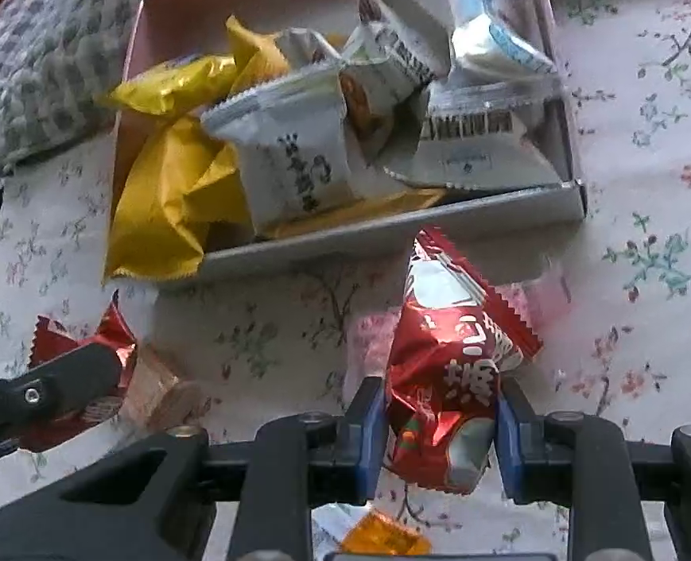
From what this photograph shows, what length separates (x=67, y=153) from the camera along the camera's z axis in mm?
454

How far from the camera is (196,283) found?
32.9 cm

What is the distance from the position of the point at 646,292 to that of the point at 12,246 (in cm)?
46.2

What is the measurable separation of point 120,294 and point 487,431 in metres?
0.30

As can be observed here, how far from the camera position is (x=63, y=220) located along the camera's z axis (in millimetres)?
421

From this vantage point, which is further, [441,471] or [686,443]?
[441,471]

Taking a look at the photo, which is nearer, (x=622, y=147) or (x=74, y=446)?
(x=622, y=147)

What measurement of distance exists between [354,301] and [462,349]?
163 mm

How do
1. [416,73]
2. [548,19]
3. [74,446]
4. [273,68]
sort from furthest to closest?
[74,446] > [273,68] > [416,73] > [548,19]

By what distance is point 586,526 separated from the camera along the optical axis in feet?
0.20

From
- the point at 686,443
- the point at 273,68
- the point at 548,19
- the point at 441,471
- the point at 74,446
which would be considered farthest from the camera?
the point at 74,446

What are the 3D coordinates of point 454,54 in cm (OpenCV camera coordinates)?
(4.4, -9.5, 23.2)

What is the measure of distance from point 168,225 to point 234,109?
0.07 metres

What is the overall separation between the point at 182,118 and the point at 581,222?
21.6 cm

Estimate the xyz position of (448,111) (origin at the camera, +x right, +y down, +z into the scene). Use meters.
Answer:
(0.042, -0.070, 0.235)

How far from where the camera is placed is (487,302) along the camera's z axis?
0.456ft

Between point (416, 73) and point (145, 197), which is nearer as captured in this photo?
point (416, 73)

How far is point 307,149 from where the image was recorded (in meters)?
0.25

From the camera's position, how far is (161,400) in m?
0.29

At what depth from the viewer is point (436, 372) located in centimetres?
12.6

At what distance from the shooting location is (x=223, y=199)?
283 mm

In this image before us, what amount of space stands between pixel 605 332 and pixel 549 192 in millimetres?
64

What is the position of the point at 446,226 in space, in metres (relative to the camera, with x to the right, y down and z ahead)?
(0.042, -0.023, 0.247)
